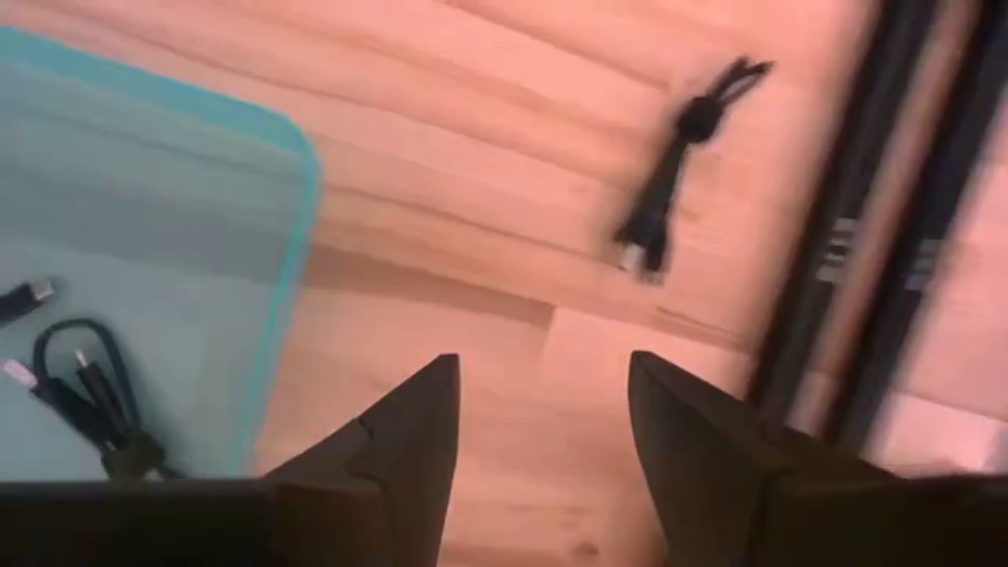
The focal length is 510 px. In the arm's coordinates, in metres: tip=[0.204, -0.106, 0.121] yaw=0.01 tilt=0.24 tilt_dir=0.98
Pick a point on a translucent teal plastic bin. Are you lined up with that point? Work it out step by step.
Translucent teal plastic bin: at (159, 175)
Spot straight below the gripper: (483, 279)
Offset right in the image ≈ -0.137 m
Offset up in the image ≈ 0.048 m
Image right, in the arm's axes = (cos(yaw), sin(yaw)) = (cos(0.01), sin(0.01)) = (1.000, 0.010)
Image up, in the arm's axes = (-sin(yaw), cos(yaw)) = (-0.010, 1.000)
Move = offset right * image right + offset up * image up = -0.137 * (1.000, 0.010) + 0.048 * (-0.010, 1.000) = (-0.137, 0.047) m
New position = tip + move = (0.204, -0.106) + (-0.137, 0.047) = (0.067, -0.059) m
Length of the move = sqrt((-0.137)^2 + 0.047^2) = 0.145 m
Lined up (within 0.02 m)? 0.145 >= 0.02, so no
